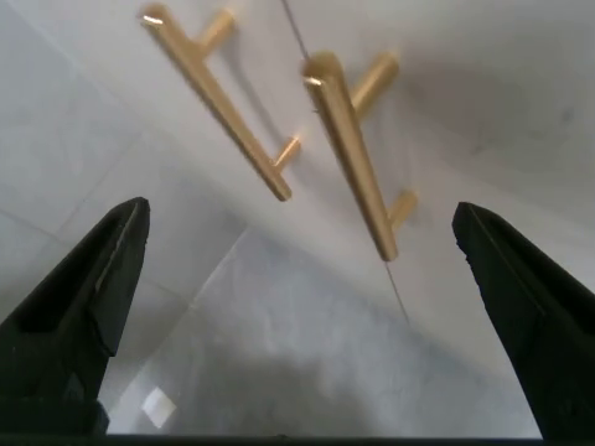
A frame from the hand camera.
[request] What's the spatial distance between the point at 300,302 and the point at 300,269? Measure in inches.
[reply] Roughly 2.8 inches in a straight line.
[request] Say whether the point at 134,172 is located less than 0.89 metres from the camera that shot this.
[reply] Yes
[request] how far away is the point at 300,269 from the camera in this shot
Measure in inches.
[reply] It's about 34.4 inches away.
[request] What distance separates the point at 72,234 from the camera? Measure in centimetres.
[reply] That's 64.0 centimetres.
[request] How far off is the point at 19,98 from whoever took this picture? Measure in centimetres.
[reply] Roughly 49.2 centimetres from the viewpoint.
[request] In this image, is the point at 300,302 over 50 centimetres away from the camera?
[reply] Yes
